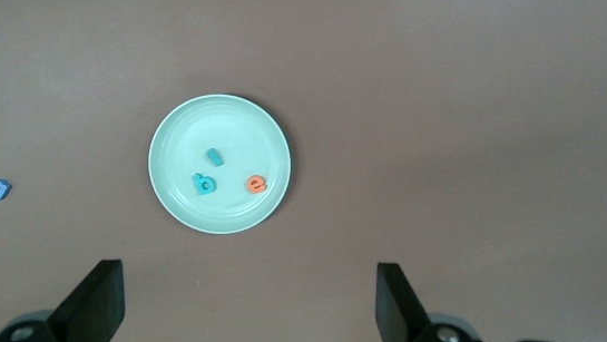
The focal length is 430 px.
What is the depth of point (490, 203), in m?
0.617
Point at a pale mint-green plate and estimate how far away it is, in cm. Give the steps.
Location: (226, 124)
Opposite edges: (148, 164), (290, 164)
Size in the image = 290 - 148 = 142 px
Actual size ~ 19.9 cm
Depth = focal length * actual size / size in the image = 430 * 19.9 / 142 = 60.3 cm
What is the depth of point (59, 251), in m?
0.650
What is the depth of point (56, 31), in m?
0.613
